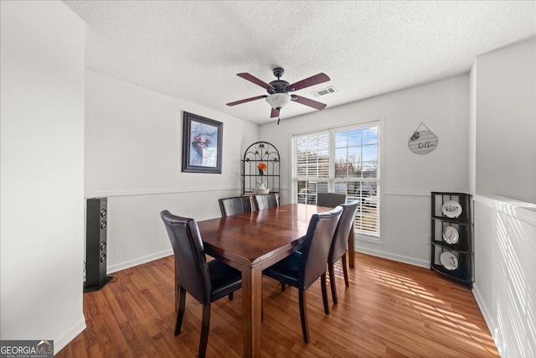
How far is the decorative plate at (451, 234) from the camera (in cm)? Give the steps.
Opposite edges: (450, 226), (450, 244)
Actual size ~ 21.4 cm
Size in the image = 244 - 226 = 18 px
Focal length ~ 200 px
Depth = focal length * actual size / size in the image = 200 * 21.4 / 18 = 237.8 cm
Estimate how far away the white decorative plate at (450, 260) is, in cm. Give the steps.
Opposite edges: (448, 251), (448, 270)
Actual size ~ 22.2 cm
Size in the image = 270 - 251 = 19 px
Depth = focal length * actual size / size in the image = 200 * 22.2 / 19 = 233.7 cm
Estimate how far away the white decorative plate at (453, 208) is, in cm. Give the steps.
Opposite edges: (441, 209), (462, 209)
Actual size ~ 23.9 cm
Size in the image = 462 - 441 = 21 px
Depth = focal length * actual size / size in the image = 200 * 23.9 / 21 = 227.6 cm
